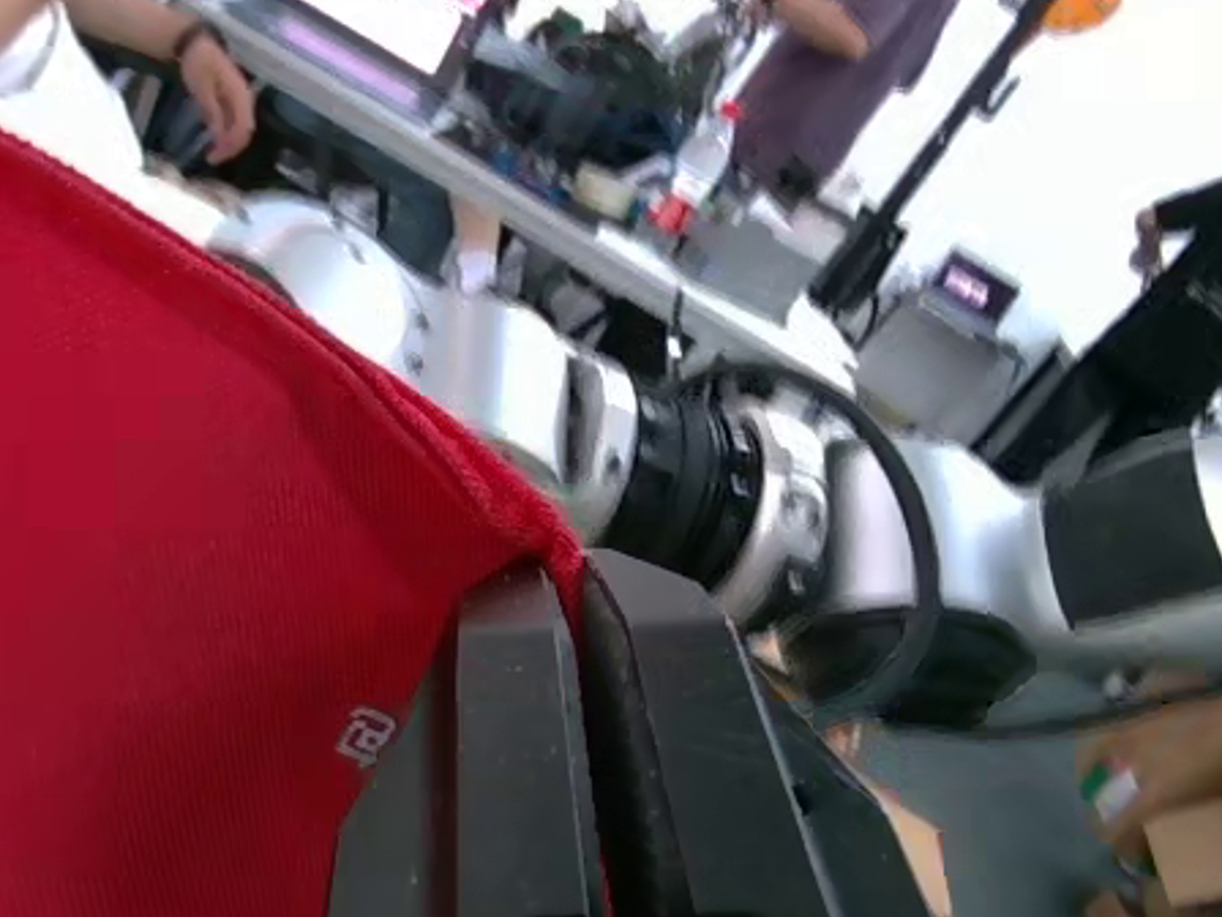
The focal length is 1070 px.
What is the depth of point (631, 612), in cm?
8.0
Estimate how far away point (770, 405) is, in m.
0.301
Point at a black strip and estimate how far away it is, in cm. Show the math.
Location: (1133, 549)
Opposite edges: (1111, 471), (1150, 608)
Apparent size = √((1150 - 1111)² + (608 - 471)²) = 142 px
Actual size ≈ 3.8 cm
Depth = focal length · actual size / apparent size = 1070 · 3.8 / 142 = 28.6 cm
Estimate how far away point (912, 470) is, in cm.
28.4
